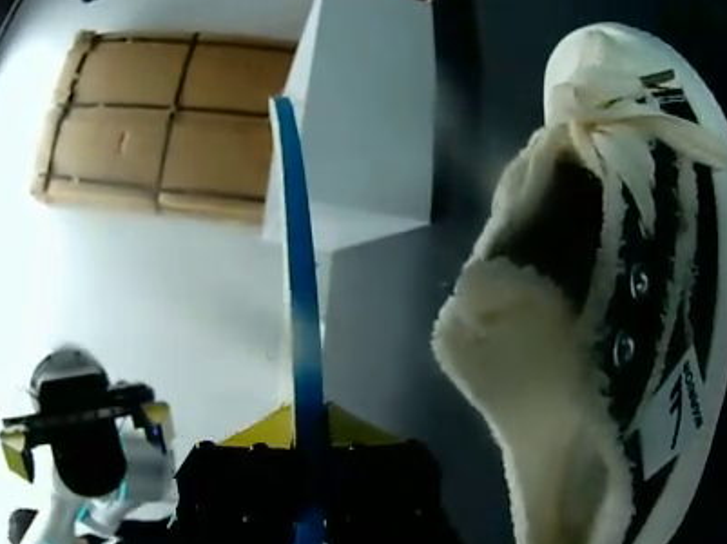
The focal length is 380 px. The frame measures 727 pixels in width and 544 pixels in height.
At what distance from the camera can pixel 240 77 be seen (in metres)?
1.358

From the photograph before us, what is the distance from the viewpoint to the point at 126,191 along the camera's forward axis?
1.232 metres

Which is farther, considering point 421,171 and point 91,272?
point 91,272

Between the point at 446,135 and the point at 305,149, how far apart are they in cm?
14.1

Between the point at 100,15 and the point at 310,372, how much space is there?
2.194 metres

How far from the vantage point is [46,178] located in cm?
112.7

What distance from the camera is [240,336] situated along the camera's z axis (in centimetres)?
147.3

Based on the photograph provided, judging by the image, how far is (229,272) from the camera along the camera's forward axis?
1.463 meters

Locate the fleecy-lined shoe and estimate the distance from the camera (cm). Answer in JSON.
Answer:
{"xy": [602, 330], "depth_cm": 8.1}

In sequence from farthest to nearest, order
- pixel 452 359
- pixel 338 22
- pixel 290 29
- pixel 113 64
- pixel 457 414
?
pixel 290 29
pixel 113 64
pixel 338 22
pixel 457 414
pixel 452 359

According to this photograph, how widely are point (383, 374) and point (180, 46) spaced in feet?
5.237

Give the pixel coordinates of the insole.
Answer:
[300,385]

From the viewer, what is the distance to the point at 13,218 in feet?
3.821

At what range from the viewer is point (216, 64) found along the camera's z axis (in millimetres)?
1335

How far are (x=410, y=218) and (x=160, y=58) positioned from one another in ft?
4.993

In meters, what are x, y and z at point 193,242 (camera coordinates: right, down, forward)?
(-0.678, -0.121, 1.422)

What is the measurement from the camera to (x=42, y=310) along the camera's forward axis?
3.958 feet

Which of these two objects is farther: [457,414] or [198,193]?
[198,193]

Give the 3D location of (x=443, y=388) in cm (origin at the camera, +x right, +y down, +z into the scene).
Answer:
(7.1, 10.0, 31.6)
